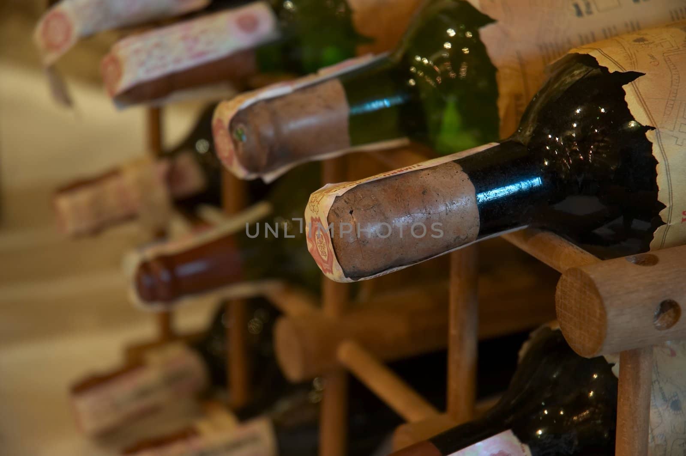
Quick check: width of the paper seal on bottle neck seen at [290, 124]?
2.7cm
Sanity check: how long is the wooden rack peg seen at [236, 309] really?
11.1cm
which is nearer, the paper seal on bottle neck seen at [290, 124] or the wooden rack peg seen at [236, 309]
the paper seal on bottle neck
